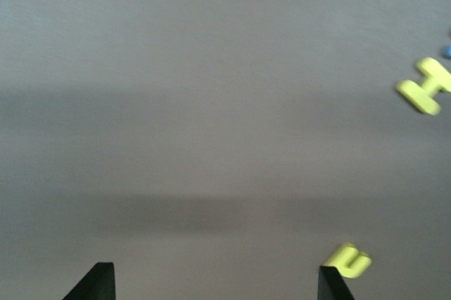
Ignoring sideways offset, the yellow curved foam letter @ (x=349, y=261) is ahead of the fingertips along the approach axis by 4.6 inches.
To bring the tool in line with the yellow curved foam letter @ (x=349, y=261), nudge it right.
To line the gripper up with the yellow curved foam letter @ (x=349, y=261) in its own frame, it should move 4.0 inches right and 1.5 inches down.
